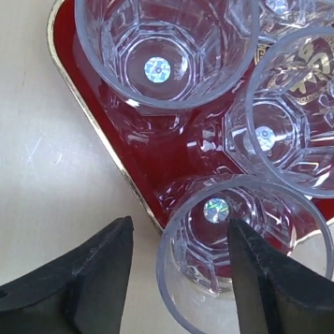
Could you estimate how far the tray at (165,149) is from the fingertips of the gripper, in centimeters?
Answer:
5.5
